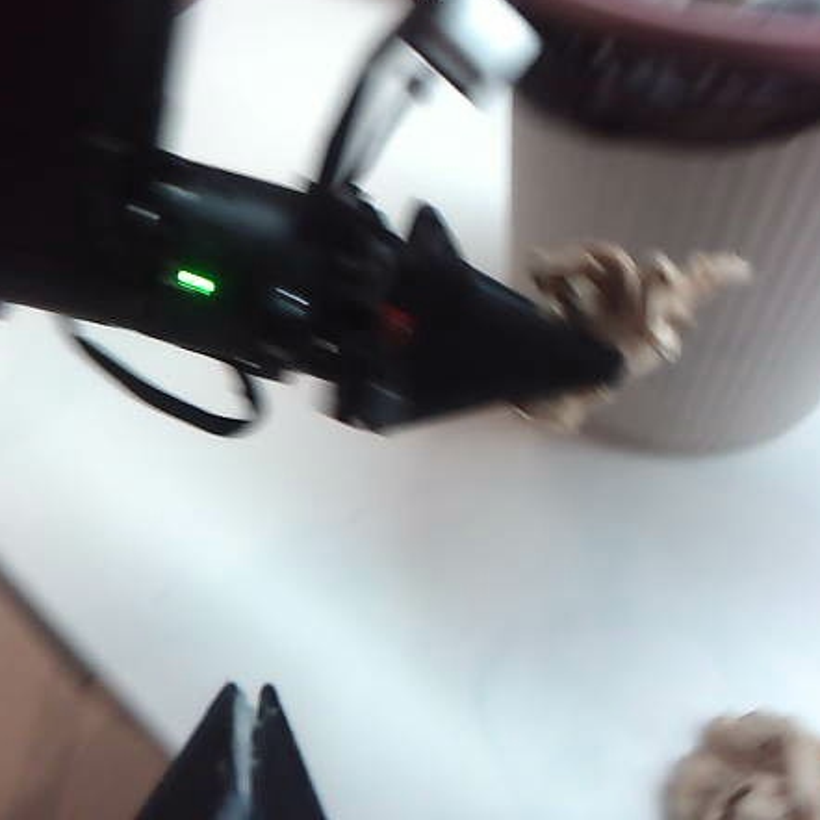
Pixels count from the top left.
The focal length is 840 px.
Where does the wad at (776, 776) sit laterally compared with the fingertips, in mm? Digits only. Positive means left.

-190

Would moving the gripper 200 mm in its pointing direction leave it still before the wad at (776, 776)? Write 1 for yes and 0 for no.

0

To have my jaws aim straight at the wad at (776, 776), which way in my camera view: up or down?

down

